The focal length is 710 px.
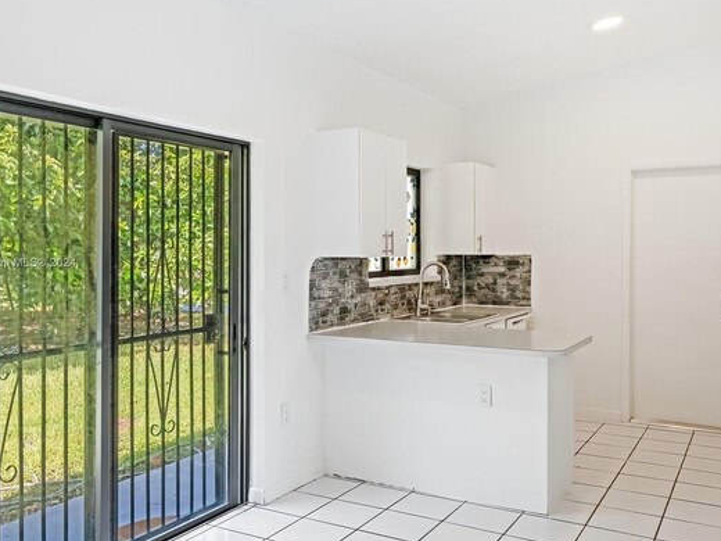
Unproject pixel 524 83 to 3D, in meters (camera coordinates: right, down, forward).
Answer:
(1.30, -1.48, 5.67)

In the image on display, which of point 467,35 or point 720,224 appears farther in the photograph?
point 720,224

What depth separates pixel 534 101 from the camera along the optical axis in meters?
5.87

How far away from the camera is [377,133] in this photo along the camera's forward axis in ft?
14.4

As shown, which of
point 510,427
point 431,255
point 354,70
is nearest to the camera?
point 510,427

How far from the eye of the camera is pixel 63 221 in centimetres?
281

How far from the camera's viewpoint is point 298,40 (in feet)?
13.1

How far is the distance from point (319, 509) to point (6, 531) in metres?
1.52

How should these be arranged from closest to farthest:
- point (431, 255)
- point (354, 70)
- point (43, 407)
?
point (43, 407)
point (354, 70)
point (431, 255)

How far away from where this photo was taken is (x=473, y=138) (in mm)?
6133

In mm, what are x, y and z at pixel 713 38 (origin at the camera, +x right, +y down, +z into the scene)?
(2523, -1662, 5147)

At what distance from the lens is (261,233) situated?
12.3 ft

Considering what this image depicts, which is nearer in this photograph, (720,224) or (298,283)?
(298,283)

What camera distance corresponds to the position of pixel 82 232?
2892mm

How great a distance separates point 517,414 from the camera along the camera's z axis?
3.66 m

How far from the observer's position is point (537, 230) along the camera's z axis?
591 centimetres

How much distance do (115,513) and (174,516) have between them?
0.39 m

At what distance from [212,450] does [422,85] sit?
2998 mm

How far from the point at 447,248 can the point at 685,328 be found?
1884mm

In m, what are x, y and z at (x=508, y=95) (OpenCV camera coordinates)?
(1.22, -1.46, 5.93)

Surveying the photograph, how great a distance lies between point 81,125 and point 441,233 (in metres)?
3.38

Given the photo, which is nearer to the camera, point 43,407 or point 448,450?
point 43,407

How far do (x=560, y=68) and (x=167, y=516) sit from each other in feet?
13.6
